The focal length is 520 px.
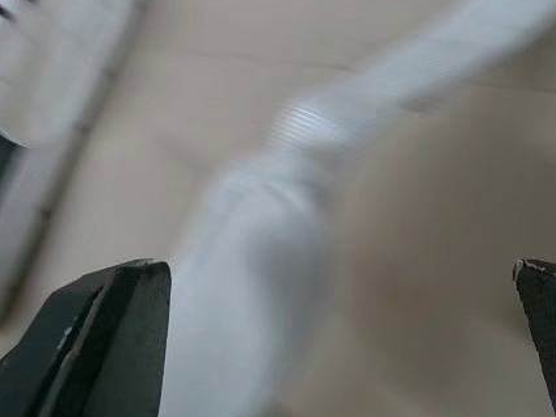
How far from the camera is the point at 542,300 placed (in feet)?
0.291

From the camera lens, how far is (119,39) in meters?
0.280

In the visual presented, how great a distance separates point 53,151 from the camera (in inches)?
10.91

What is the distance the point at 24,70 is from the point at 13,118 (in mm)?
24

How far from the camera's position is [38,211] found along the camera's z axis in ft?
0.920

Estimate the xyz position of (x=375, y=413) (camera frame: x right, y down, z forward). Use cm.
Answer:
(2.3, 4.8, 11.7)

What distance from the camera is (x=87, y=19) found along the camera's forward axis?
26.7 cm

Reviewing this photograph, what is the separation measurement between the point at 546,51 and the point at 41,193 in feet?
0.820

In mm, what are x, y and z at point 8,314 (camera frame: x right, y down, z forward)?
(-147, 58, 281)

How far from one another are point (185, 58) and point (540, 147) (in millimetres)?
165

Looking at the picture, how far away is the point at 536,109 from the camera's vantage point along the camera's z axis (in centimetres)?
11.4

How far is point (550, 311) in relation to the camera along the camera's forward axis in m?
0.086

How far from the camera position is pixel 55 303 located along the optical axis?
0.232ft

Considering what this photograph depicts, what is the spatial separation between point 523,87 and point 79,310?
10.5cm

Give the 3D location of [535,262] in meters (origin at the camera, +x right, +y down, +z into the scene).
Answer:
(0.048, 0.010, 0.093)

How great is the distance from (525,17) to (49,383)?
0.125 metres

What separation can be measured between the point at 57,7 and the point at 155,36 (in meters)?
0.049

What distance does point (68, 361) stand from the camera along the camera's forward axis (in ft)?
0.200
